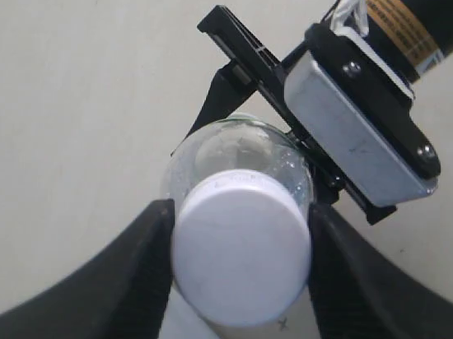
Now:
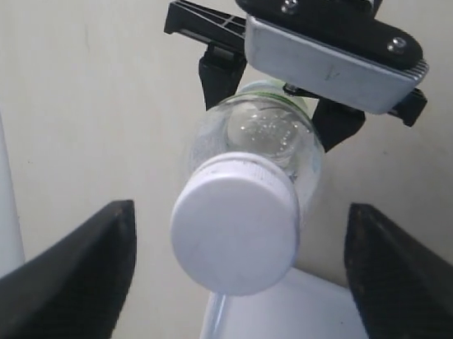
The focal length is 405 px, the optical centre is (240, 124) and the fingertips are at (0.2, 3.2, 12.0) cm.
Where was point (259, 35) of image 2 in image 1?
[313, 81]
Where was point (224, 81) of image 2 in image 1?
[231, 101]
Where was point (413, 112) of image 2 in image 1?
[380, 214]
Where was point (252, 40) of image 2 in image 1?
[303, 82]
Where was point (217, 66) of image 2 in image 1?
[231, 83]
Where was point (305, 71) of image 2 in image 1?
[336, 134]
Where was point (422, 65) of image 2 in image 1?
[435, 182]
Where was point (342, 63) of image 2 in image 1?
[374, 144]
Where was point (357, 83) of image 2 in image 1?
[376, 168]
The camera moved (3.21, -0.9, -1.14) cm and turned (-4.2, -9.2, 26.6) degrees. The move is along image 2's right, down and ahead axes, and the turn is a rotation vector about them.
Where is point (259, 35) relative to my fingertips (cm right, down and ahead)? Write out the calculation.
Same point in image 1: (313, 81)
Lens distortion: small
With the camera's turn undone = (313, 81) rotated by (4.2, 9.2, -26.6) degrees = (346, 4)
Shift in x = 346 − 259 = 87 px
Pixels from centre = 346 − 240 = 106 px
Depth = (focal length × move right − pixels from centre × move ahead) ÷ shift = (405 × 3.21 − 106 × (-1.14)) ÷ 87 = (1300.05 − (-120.84)) ÷ 87 = 1420.89 ÷ 87 = 16.3 cm
Right of the camera = (x − centre x) × depth ÷ focal length = (259 − 240) × 16.3 ÷ 405 = 0.8 cm
Down from the camera = (y − centre y) × depth ÷ focal length = (35 − 124) × 16.3 ÷ 405 = -3.6 cm
From the fingertips = (right, down, depth) − fingertips = (0.8, -3.6, 16.3) − (0.2, 3.2, 12.0) = (0.6, -6.8, 4.3) cm
Would the fingertips close on that exact spot? no
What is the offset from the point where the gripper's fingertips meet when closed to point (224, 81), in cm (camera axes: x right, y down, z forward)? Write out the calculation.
Same point in image 1: (231, 101)
Lens distortion: small
With the camera's turn undone = (231, 101) rotated by (4.2, 9.2, -26.6) degrees = (278, 63)
Shift in x = 278 − 224 = 54 px
Pixels from centre = 278 − 240 = 38 px
Depth = (focal length × move right − pixels from centre × move ahead) ÷ shift = (405 × 3.21 − 38 × (-1.14)) ÷ 54 = (1300.05 − (-43.32)) ÷ 54 = 1343.37 ÷ 54 = 24.9 cm
Right of the camera = (x − centre x) × depth ÷ focal length = (224 − 240) × 24.9 ÷ 405 = -1.0 cm
Down from the camera = (y − centre y) × depth ÷ focal length = (81 − 124) × 24.9 ÷ 405 = -2.6 cm
From the fingertips = (right, down, depth) − fingertips = (-1.0, -2.6, 24.9) − (0.2, 3.2, 12.0) = (-1.2, -5.8, 12.9) cm
Would the fingertips close on that exact spot? no
